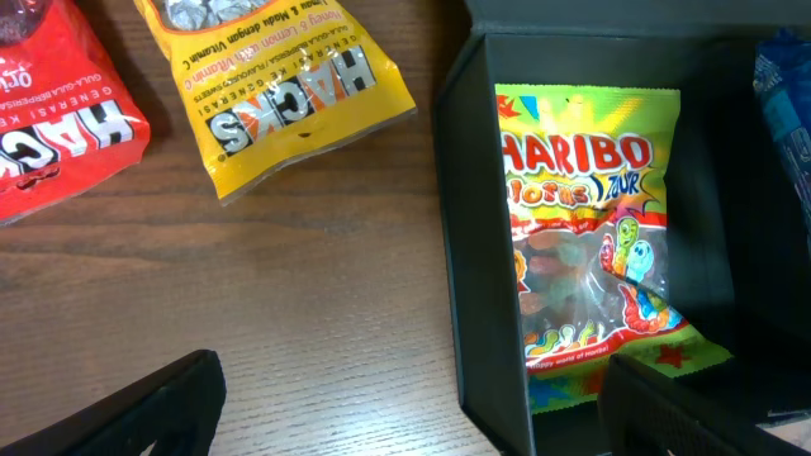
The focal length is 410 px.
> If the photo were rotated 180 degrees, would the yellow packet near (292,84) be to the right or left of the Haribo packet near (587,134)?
right
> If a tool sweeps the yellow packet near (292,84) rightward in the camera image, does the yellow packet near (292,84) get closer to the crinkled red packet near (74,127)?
no
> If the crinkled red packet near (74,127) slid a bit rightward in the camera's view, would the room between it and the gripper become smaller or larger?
smaller
